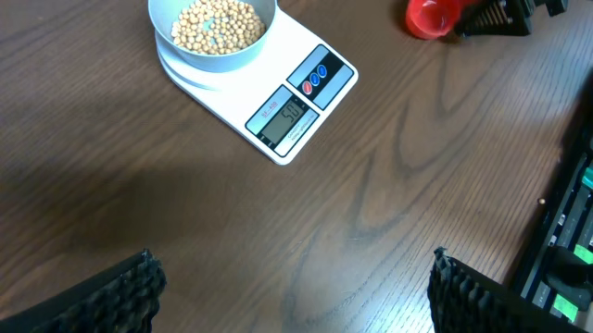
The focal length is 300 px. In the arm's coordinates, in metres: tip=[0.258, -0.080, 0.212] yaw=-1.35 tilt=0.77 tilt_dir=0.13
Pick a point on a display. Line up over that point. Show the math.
Display: pixel (282, 117)
Going straight down, the gripper lands at: (276, 265)
Error right in the picture ≈ 0.000 m
Error up in the picture ≈ 0.157 m
Picture right, in the arm's axes = (cos(yaw), sin(yaw)) = (cos(-1.35), sin(-1.35)) = (0.219, -0.976)
Picture up, in the arm's axes = (-sin(yaw), cos(yaw)) = (0.976, 0.219)
Move = error right * picture right + error up * picture up = 0.000 * (0.219, -0.976) + 0.157 * (0.976, 0.219) = (0.153, 0.034) m
Target = tip + move = (0.258, -0.080) + (0.153, 0.034) = (0.411, -0.046) m
Distance to move = sqrt(0.153^2 + 0.034^2) = 0.157 m
Lined up before the move (within 0.02 m)? 0.157 >= 0.02, so no
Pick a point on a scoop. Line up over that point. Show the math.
Scoop: pixel (429, 17)
Going straight down, the gripper lands at: (276, 265)
Error right in the picture ≈ 0.192 m
Error up in the picture ≈ 0.315 m
Picture right, in the arm's axes = (cos(yaw), sin(yaw)) = (cos(-1.35), sin(-1.35)) = (0.219, -0.976)
Picture up, in the arm's axes = (-sin(yaw), cos(yaw)) = (0.976, 0.219)
Move = error right * picture right + error up * picture up = 0.192 * (0.219, -0.976) + 0.315 * (0.976, 0.219) = (0.349, -0.118) m
Target = tip + move = (0.258, -0.080) + (0.349, -0.118) = (0.607, -0.198) m
Distance to move = sqrt(0.349^2 + (-0.118)^2) = 0.368 m
Lined up before the move (within 0.02 m)? 0.368 >= 0.02, so no
